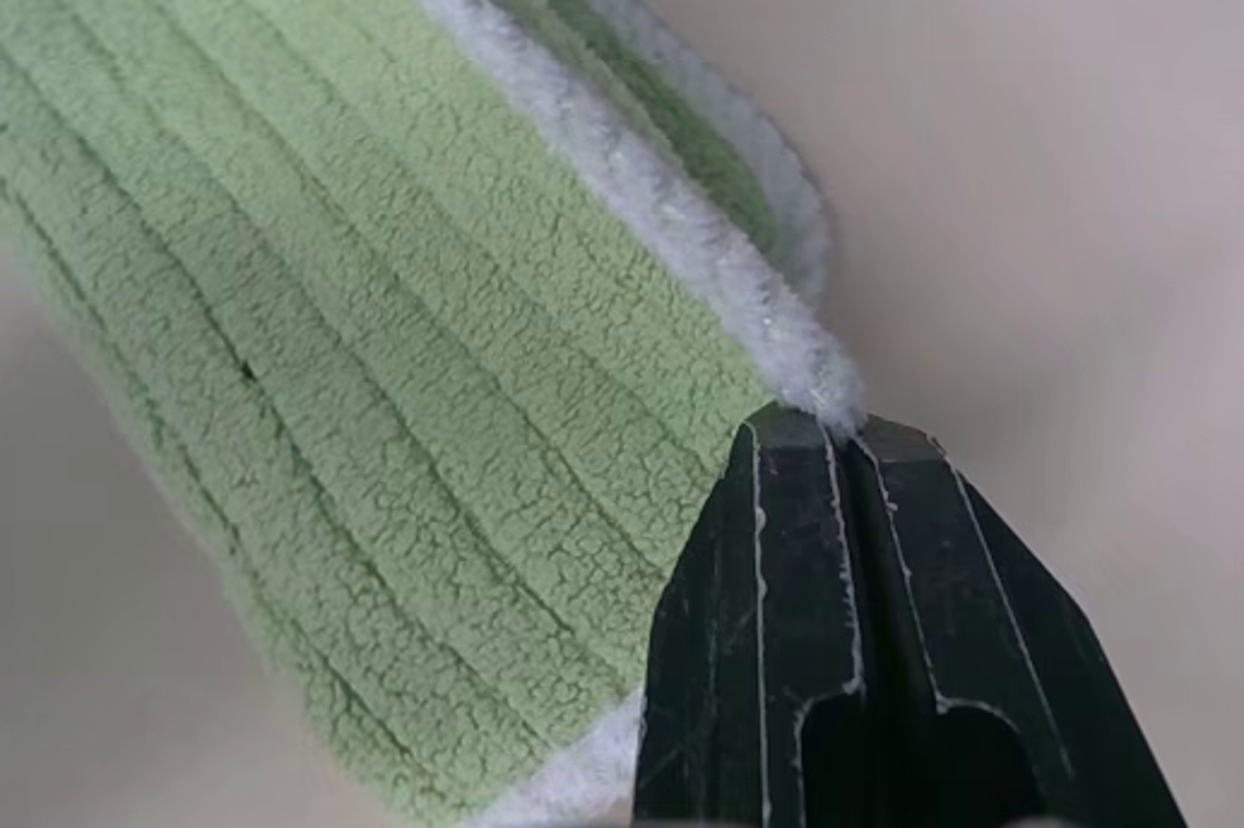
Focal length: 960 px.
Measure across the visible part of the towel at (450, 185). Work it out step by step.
Actual size ~ 10.4 cm
Endpoints: (111, 398), (680, 41)
Apparent size = sqrt((680 - 111)**2 + (398 - 41)**2) = 672 px
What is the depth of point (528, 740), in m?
0.105
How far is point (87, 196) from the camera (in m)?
0.137
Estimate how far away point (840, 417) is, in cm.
8.9
